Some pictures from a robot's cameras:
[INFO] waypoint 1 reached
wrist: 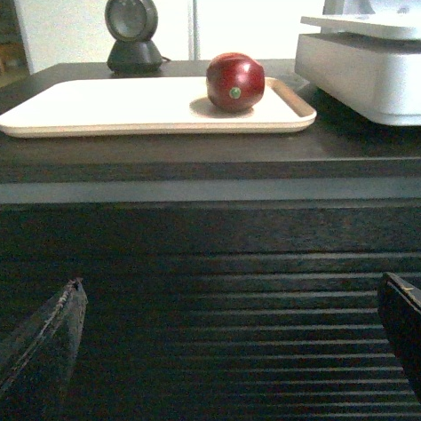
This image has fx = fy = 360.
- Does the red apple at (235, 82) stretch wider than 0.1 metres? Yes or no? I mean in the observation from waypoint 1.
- no
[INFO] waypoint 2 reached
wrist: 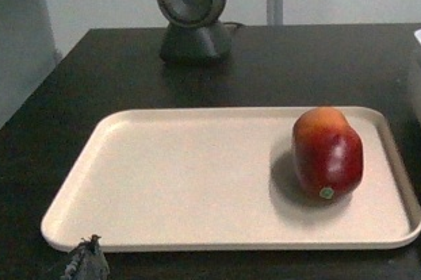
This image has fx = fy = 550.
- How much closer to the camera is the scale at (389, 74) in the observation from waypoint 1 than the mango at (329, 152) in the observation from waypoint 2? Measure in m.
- 0.165 metres
